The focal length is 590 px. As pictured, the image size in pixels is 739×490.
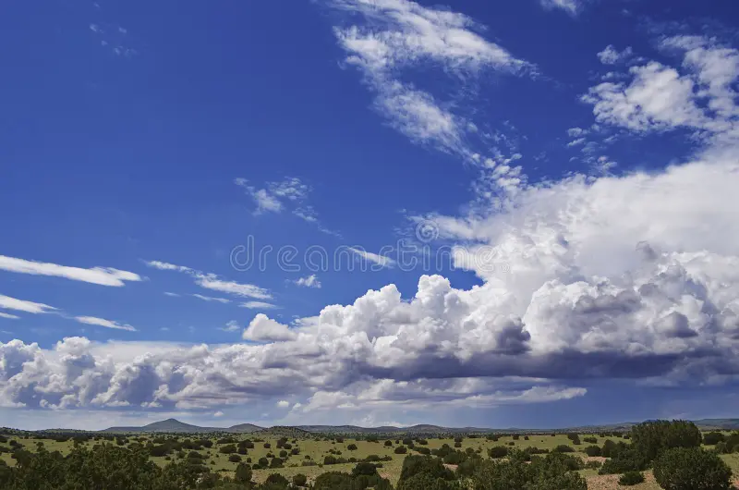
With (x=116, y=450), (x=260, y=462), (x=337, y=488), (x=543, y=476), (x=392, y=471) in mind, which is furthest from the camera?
(x=260, y=462)

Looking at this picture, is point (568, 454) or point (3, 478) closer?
point (3, 478)

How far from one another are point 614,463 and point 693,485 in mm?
12624

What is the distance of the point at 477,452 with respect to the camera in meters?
77.9

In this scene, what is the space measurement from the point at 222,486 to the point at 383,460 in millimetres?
35020

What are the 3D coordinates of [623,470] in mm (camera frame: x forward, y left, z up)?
(44312, -19117, -16896)

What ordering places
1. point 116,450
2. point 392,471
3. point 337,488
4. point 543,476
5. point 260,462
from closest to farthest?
point 543,476, point 116,450, point 337,488, point 392,471, point 260,462

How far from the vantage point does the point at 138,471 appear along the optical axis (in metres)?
36.5

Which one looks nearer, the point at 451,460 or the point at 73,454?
the point at 73,454

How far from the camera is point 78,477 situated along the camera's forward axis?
1419 inches

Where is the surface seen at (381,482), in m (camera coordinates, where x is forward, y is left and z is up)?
(47.81, -0.94, -19.20)

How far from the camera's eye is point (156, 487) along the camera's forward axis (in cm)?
3325

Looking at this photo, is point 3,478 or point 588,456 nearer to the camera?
point 3,478

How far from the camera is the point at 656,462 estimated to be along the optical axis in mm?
37375

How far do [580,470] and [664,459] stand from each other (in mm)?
17185

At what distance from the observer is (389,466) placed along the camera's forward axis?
65250mm

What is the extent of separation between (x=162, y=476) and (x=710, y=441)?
59.1m

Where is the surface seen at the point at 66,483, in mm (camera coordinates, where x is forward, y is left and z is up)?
(35969, 18502, -14503)

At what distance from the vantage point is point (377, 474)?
2127 inches

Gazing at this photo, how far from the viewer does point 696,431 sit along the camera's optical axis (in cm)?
4719

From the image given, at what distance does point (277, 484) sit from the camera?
4788 centimetres

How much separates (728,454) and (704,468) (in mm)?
20312

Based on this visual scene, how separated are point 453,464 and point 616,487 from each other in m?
29.9
